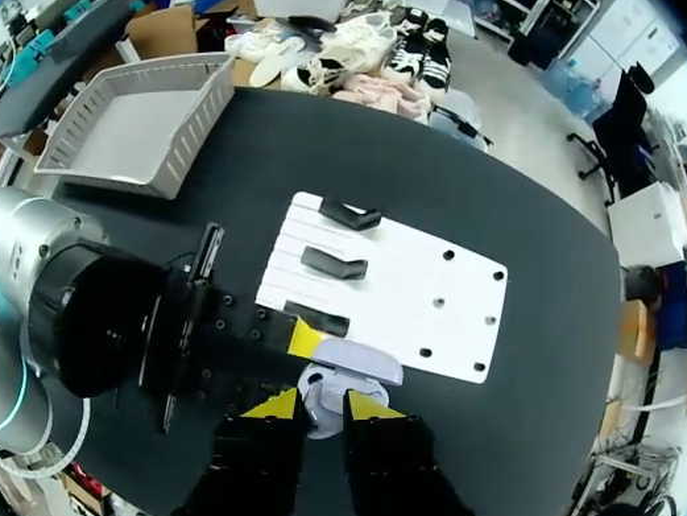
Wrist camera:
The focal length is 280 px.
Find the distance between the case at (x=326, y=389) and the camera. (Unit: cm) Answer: 13.2 cm.
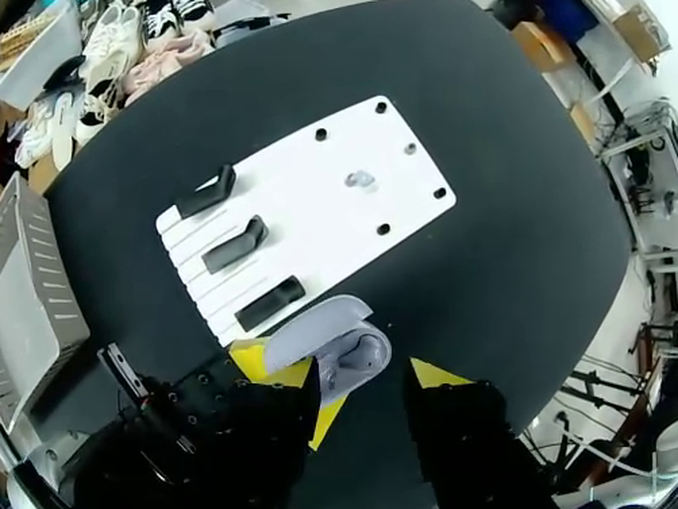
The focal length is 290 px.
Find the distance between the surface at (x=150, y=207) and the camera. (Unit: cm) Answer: 26.5 cm.
